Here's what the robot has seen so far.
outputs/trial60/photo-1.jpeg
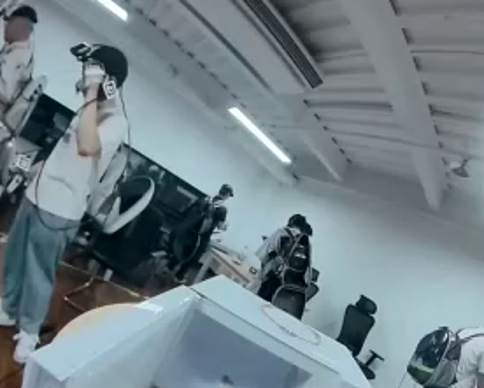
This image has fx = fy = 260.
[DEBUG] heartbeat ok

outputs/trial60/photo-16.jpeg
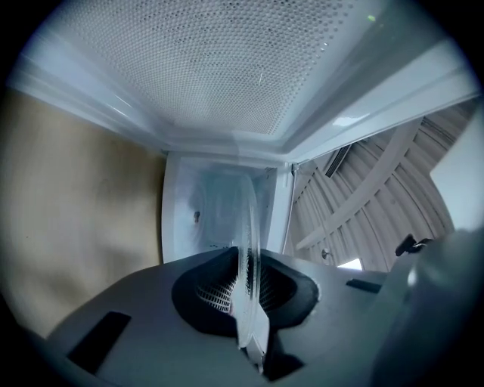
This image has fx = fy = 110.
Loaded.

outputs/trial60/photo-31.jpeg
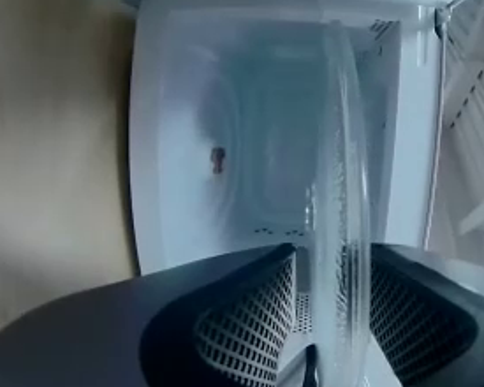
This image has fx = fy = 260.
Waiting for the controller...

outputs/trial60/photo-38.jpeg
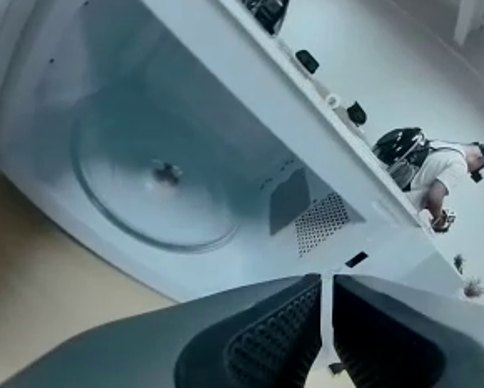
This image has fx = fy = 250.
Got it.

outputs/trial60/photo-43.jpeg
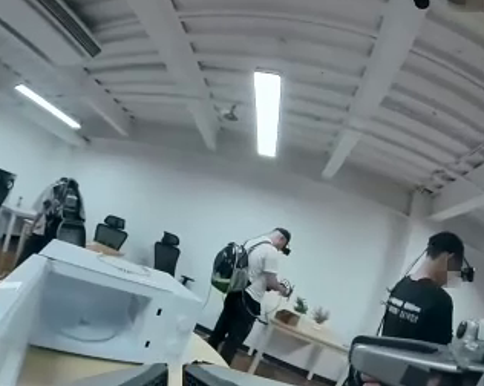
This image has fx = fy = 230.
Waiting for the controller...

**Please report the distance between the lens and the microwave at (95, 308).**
0.62 m

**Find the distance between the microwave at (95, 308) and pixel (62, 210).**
1.56 m

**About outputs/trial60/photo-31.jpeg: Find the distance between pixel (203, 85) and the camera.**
0.28 m

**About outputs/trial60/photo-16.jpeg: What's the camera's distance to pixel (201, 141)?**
0.14 m

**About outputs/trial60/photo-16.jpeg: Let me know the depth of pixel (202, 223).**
0.36 m

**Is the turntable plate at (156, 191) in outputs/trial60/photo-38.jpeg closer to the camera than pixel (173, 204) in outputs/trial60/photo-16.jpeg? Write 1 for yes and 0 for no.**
0

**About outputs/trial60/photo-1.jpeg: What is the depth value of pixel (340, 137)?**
3.65 m

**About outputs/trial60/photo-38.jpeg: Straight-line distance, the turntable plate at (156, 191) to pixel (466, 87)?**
3.09 m

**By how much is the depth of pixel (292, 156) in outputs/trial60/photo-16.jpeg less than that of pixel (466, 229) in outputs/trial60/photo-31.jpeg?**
2.19 m

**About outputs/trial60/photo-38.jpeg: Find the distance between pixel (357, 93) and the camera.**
2.61 m

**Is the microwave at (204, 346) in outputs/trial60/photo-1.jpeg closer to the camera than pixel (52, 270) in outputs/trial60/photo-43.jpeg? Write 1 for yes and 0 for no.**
0

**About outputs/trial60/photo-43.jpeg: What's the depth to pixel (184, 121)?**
3.65 m

